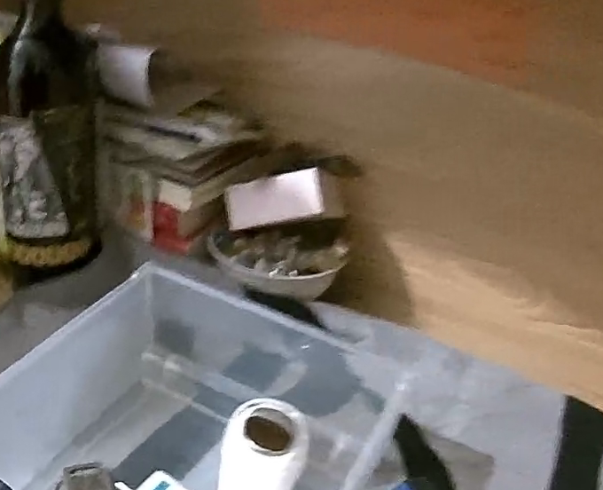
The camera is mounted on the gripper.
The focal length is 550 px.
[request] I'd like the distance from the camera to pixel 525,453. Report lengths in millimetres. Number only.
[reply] 322
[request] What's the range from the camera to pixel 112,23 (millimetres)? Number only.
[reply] 485
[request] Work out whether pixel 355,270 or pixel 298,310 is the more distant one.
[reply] pixel 355,270
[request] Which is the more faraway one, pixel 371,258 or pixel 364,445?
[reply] pixel 371,258
